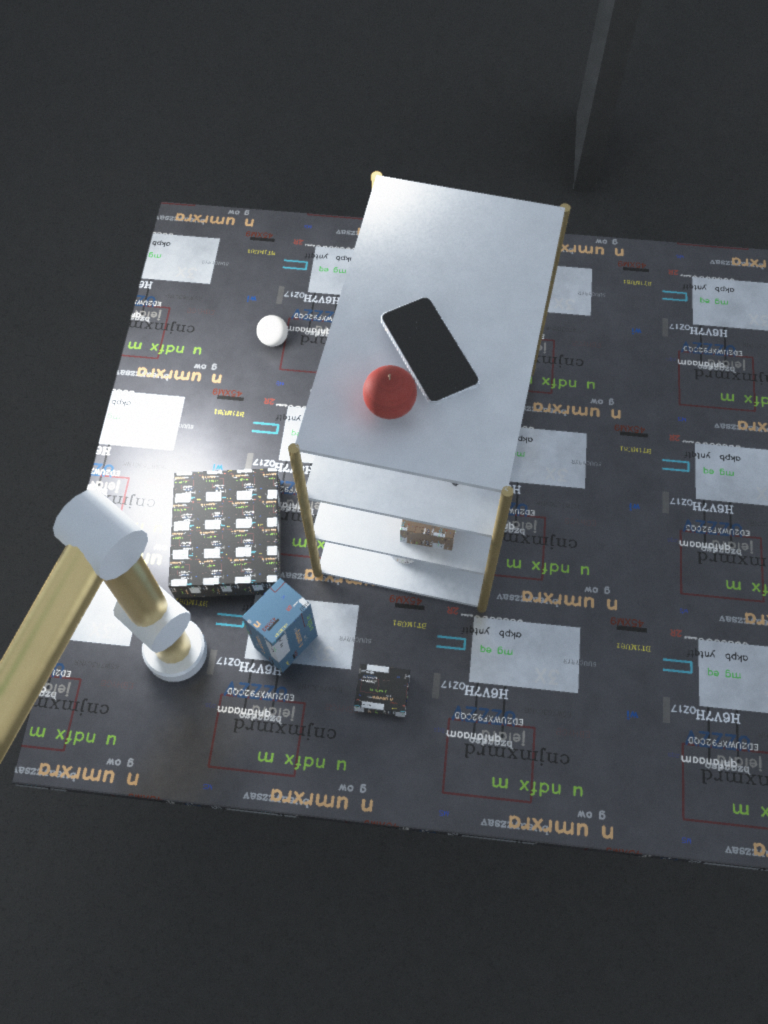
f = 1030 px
Comparing the phone seen at (430, 351) with the box seen at (382, 690), the nearer to the camera is the phone.
The distance between the lens and the point at (351, 222) is 2.1 meters.
Between the ball seen at (272, 330) and the point at (483, 363), the more distant from the lens is the ball seen at (272, 330).
The camera sees the point at (336, 546) at a depth of 1.8 meters.
The estimated depth of the point at (1, 220) from the camera is 3.1 meters.
As the crow flies, the ball seen at (272, 330) to the box seen at (382, 690) is 0.7 meters.
The point at (631, 62) appears at a camera distance of 3.3 meters.
